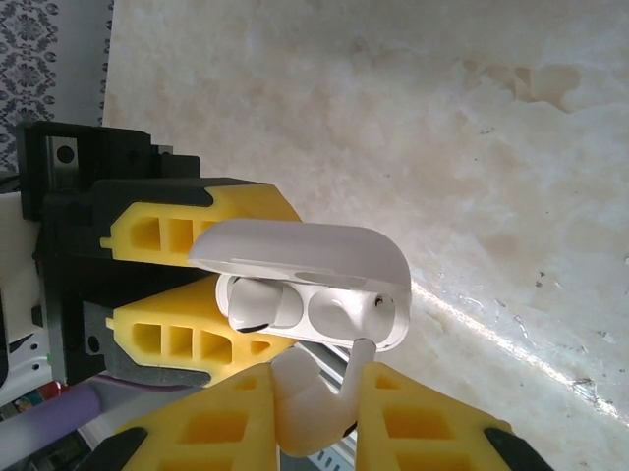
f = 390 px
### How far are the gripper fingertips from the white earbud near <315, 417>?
12 mm

